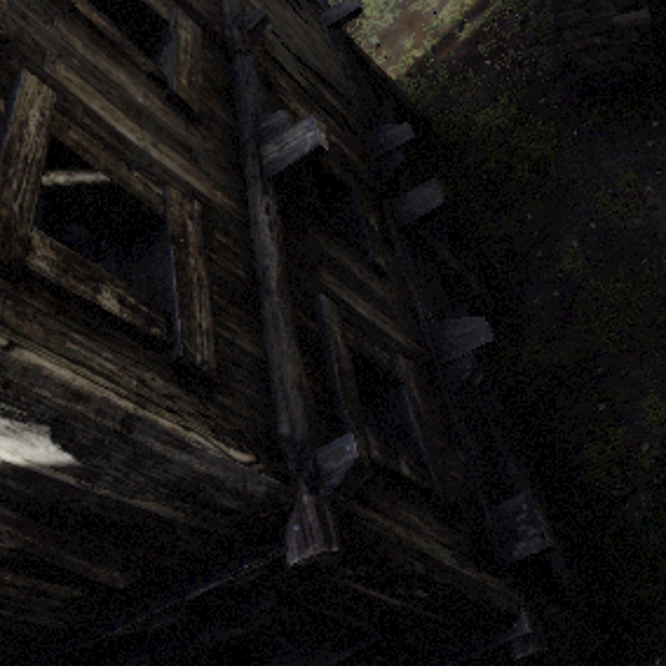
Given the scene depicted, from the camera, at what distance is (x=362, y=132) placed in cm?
965

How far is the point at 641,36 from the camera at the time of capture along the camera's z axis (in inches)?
426

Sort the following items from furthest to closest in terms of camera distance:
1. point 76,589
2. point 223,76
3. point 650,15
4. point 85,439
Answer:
point 650,15 > point 223,76 > point 76,589 > point 85,439

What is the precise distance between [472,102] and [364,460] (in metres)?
11.8

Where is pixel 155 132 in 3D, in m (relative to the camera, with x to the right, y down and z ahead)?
(-1.21, -1.39, 5.02)

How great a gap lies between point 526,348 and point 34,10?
8021mm

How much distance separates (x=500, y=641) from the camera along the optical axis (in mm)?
6305

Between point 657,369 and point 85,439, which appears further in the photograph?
point 657,369

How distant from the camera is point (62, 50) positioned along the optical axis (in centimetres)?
448

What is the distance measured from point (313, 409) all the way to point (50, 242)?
188cm

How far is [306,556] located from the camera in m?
4.15

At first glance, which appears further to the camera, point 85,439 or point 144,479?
point 144,479

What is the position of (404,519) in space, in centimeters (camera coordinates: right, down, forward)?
(49, 117, 540)

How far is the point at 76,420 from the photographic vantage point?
3.32m

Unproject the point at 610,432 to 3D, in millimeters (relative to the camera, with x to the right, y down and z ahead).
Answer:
(3267, 1077, 9129)

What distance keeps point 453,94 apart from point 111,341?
42.0ft

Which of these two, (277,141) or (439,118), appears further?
(439,118)

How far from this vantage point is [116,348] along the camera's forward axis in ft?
12.2

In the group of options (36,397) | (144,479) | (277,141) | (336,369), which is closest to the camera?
(36,397)

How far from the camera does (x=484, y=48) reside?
591 inches

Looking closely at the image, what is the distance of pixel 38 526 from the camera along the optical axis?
148 inches

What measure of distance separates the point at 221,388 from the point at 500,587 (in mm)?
3020

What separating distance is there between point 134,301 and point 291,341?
4.16 ft
